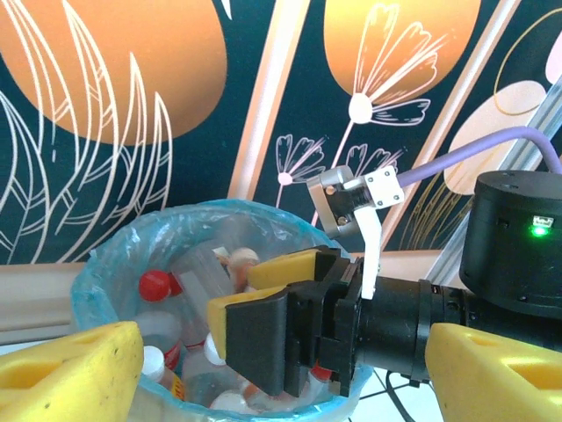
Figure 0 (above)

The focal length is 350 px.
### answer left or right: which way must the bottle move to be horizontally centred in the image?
right

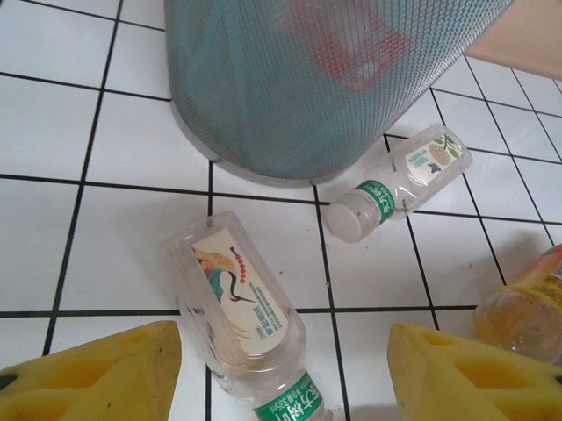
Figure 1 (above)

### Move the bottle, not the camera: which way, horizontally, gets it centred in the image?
left

